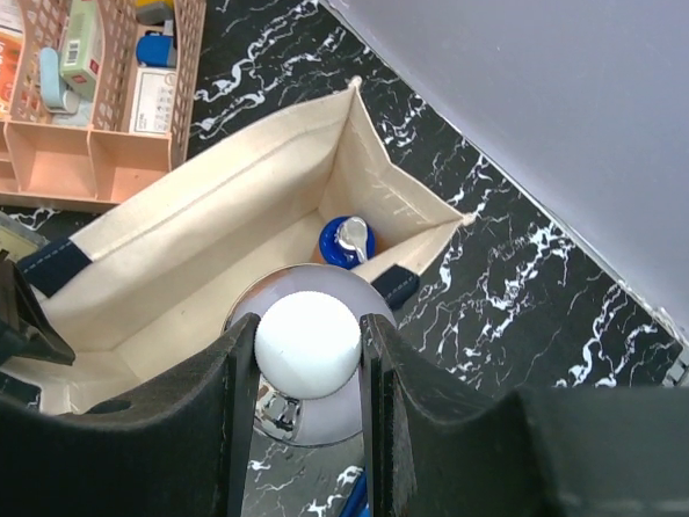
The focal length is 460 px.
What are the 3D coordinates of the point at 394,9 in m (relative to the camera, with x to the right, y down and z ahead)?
(0.067, -0.329, 0.610)

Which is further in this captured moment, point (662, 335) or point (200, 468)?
point (662, 335)

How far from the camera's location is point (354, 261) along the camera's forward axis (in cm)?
42.1

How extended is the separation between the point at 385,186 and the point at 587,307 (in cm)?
41.9

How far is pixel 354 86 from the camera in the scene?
355 millimetres

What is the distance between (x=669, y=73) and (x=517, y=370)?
0.364 metres

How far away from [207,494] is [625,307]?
0.701m

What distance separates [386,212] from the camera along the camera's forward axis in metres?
0.391

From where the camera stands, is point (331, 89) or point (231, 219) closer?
point (231, 219)

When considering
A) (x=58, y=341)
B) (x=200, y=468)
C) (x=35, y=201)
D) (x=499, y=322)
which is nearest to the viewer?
(x=200, y=468)

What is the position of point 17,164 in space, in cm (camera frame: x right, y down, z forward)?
(-35.1, -10.2, 48.3)

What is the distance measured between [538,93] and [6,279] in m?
0.556

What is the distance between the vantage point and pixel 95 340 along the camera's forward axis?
0.426 meters

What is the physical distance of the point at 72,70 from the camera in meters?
0.501

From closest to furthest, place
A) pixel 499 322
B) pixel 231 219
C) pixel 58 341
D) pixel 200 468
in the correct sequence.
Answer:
pixel 200 468, pixel 58 341, pixel 231 219, pixel 499 322

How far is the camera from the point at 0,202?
1.694 ft

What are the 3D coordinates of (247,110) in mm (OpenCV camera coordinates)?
(-129, -196, 608)

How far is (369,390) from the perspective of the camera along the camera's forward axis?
0.390ft

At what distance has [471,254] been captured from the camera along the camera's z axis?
24.23 inches

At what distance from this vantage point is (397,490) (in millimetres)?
81

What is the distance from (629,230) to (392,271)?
42.2 centimetres

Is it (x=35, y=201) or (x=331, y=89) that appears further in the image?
(x=331, y=89)

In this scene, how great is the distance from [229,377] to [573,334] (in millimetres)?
622
